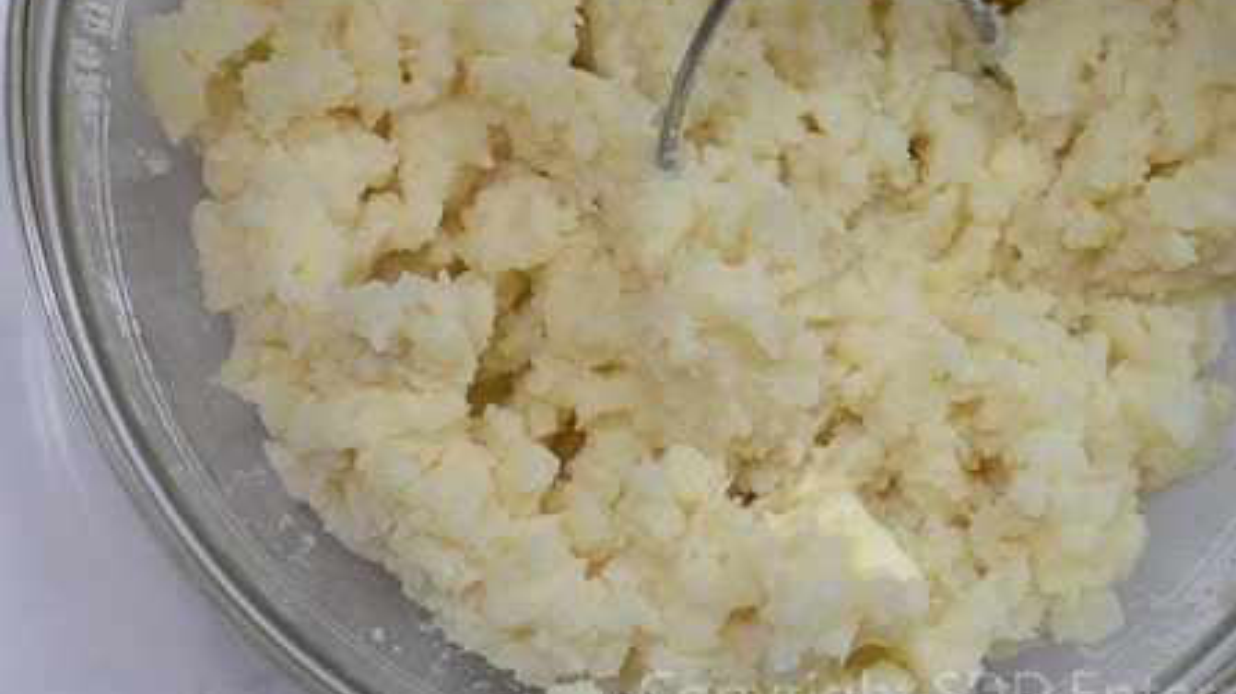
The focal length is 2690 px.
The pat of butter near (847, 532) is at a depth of 54.8 cm.
